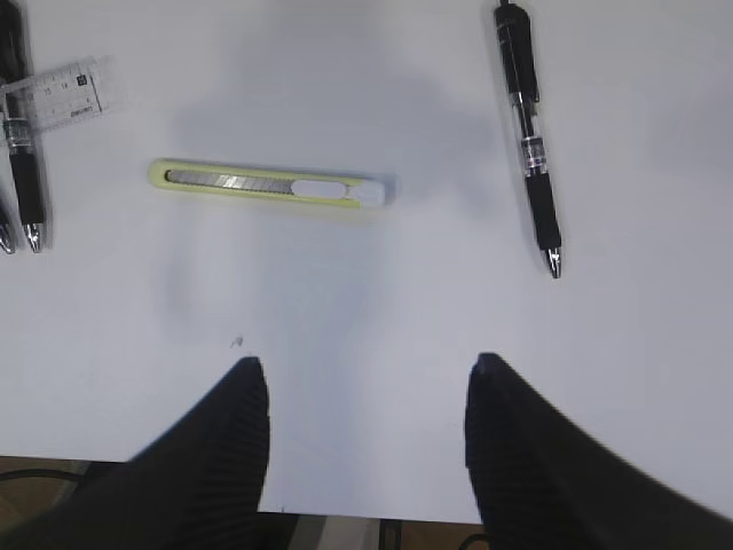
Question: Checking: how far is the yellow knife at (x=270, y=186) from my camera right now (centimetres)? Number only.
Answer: 29.7

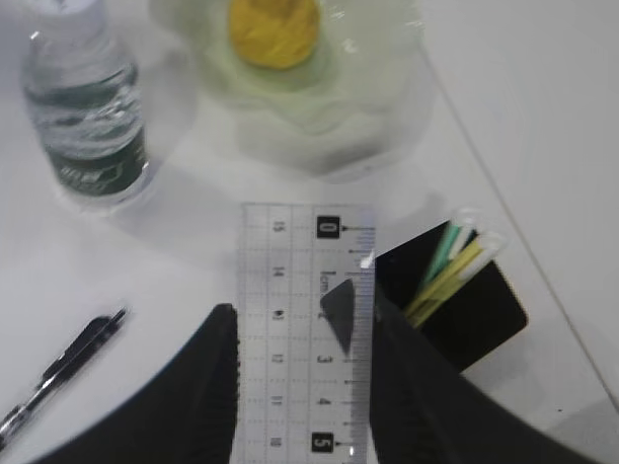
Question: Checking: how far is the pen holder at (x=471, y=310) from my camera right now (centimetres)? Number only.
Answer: 30.8

